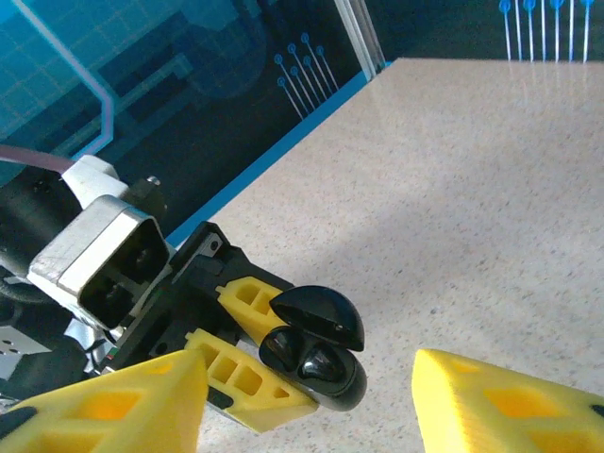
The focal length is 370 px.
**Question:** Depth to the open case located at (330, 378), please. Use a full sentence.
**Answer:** The photo places the open case located at (330, 378) at a depth of 0.141 m.

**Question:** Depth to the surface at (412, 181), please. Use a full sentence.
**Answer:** The photo places the surface at (412, 181) at a depth of 0.510 m.

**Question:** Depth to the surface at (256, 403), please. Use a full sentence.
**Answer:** The photo places the surface at (256, 403) at a depth of 0.155 m.

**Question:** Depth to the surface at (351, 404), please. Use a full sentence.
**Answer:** The photo places the surface at (351, 404) at a depth of 0.146 m.

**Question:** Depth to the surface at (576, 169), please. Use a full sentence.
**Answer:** The photo places the surface at (576, 169) at a depth of 0.400 m.

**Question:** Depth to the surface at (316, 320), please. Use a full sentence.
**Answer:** The photo places the surface at (316, 320) at a depth of 0.152 m.

